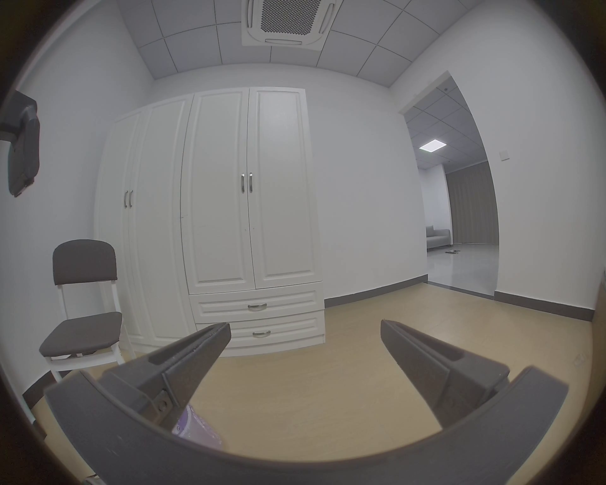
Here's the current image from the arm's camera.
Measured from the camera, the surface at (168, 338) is 30 inches away.
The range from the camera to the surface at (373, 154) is 65 inches.
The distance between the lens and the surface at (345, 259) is 63 inches.
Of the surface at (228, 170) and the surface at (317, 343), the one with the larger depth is the surface at (317, 343).
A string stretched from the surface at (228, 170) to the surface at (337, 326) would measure 52 inches.
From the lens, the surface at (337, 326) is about 47 inches away.
